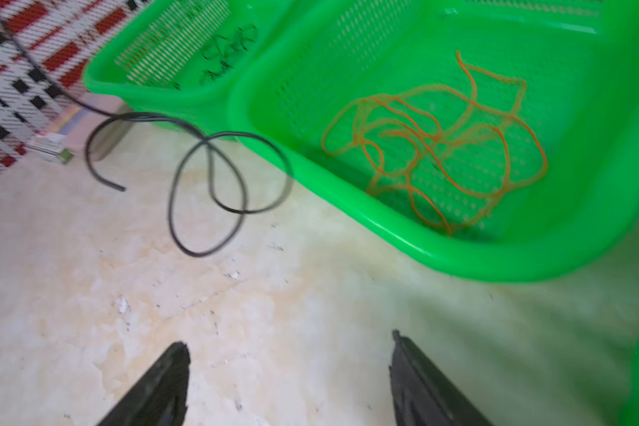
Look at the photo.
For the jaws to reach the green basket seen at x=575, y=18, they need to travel 300 millimetres right, 112 millimetres up and 290 millimetres forward.
